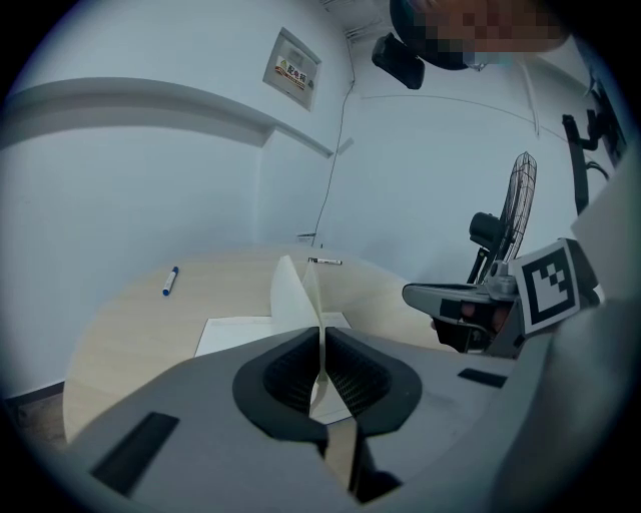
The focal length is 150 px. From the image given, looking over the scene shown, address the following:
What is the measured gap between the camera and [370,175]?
130.9 centimetres

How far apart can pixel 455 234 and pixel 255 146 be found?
167.2 centimetres

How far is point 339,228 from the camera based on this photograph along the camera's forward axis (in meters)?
1.610

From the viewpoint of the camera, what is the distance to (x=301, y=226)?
138.7 centimetres

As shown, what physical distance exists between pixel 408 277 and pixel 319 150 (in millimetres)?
1444

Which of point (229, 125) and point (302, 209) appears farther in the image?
point (302, 209)

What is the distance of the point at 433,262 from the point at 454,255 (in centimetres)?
19.1

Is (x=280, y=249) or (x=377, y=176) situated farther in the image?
(x=377, y=176)

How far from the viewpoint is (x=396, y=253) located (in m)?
1.334

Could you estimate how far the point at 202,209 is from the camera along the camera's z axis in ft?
2.376

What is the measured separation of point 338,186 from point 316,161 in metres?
0.354

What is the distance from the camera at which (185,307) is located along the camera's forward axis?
26.6 centimetres

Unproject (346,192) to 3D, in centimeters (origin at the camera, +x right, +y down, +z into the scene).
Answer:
(25.6, -62.7, 147.7)

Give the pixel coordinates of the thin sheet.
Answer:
(297,297)

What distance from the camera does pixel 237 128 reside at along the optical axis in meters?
0.702

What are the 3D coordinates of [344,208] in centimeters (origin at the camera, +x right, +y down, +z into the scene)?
(24.0, -47.0, 152.9)

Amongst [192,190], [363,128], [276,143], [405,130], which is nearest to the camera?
[192,190]

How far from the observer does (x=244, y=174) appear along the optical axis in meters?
0.874
